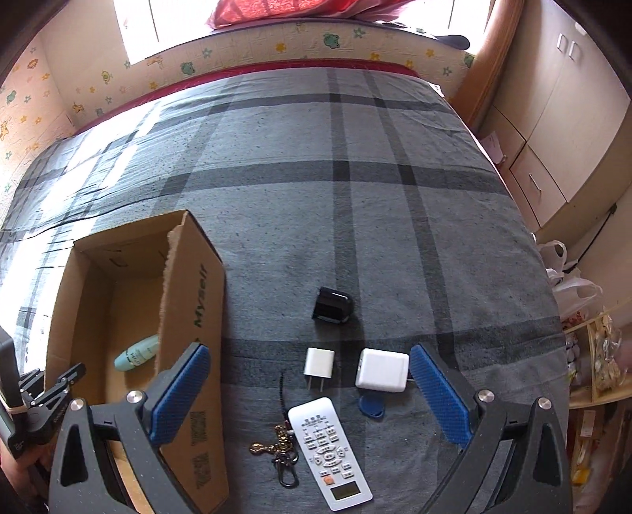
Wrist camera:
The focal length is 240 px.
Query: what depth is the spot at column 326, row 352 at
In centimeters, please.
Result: 23.8 centimeters
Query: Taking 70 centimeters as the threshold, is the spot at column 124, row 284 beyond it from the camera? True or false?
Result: false
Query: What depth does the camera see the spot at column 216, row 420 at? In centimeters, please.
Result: 20.6 centimeters
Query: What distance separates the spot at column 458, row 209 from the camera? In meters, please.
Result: 0.337 meters
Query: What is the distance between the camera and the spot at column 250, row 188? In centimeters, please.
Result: 36.8 centimeters
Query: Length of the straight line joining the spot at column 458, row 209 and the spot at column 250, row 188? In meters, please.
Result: 0.342 meters
